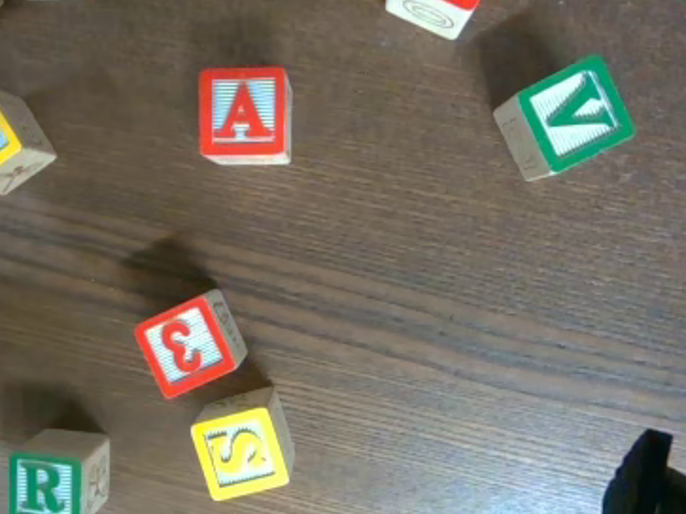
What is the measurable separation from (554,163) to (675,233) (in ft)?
0.221

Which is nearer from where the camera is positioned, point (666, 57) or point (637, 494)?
point (637, 494)

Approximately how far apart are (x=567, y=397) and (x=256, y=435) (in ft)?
0.406

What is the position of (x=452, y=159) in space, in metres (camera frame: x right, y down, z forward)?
(0.041, -0.037, 0.247)

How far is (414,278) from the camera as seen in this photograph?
0.249 m

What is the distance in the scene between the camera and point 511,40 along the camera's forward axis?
0.805 feet

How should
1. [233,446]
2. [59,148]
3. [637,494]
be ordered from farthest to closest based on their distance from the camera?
1. [59,148]
2. [233,446]
3. [637,494]

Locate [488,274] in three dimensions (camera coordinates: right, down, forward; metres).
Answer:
(0.056, 0.007, 0.249)

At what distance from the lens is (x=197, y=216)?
0.808ft

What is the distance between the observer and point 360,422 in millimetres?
251

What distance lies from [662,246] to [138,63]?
21.6 centimetres

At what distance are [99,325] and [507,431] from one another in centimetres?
17.3

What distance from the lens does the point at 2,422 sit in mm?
249

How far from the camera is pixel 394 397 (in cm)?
25.1

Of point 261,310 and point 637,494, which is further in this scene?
point 261,310

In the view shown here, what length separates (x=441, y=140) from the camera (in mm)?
247

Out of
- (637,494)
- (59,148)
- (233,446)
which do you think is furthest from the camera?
(59,148)

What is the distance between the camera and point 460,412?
25.2 cm

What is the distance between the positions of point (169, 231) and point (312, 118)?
0.074 m

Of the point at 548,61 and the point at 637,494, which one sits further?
the point at 548,61

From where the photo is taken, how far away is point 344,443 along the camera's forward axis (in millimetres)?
252

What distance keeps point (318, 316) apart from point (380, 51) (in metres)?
0.106

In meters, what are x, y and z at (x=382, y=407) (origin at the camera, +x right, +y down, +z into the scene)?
(0.015, 0.061, 0.251)
